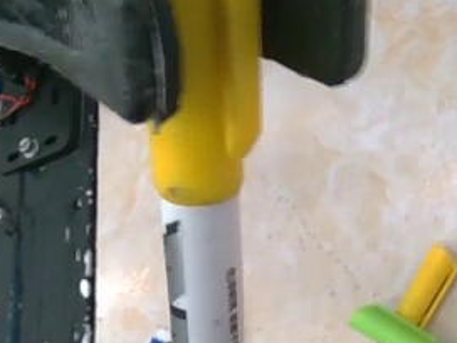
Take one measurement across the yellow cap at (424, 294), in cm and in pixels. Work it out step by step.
True size ~ 3.4 cm
Edge pixels: (409, 320), (449, 252)
Apparent size = sqrt((449 - 409)**2 + (320 - 252)**2) = 79 px
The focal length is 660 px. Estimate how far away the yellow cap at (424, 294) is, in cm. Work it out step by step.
Distance from the camera = focal length * true size / apparent size = 660 * 3.4 / 79 = 28.4 cm
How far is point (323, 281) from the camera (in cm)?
31.8
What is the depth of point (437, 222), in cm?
29.7
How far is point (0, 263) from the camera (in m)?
0.439
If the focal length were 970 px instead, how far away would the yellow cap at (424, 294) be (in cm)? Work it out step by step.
Distance from the camera = focal length * true size / apparent size = 970 * 3.4 / 79 = 41.7 cm
